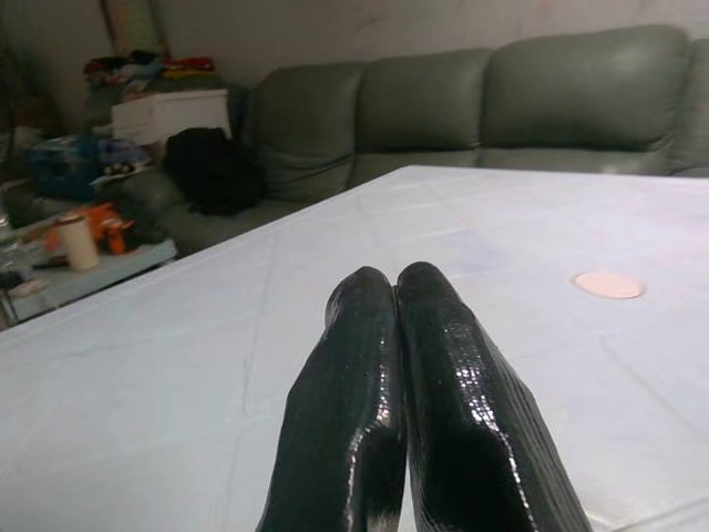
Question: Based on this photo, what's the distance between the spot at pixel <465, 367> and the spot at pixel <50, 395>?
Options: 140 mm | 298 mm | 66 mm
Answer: 298 mm

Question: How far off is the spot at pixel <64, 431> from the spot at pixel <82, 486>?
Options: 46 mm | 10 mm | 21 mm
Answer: 46 mm

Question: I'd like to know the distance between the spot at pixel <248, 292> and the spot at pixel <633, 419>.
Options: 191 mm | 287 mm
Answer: 287 mm

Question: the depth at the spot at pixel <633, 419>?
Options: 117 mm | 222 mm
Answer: 222 mm

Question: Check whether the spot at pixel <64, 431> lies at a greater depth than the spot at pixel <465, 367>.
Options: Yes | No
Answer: Yes

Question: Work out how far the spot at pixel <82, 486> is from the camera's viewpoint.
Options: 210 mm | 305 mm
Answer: 210 mm

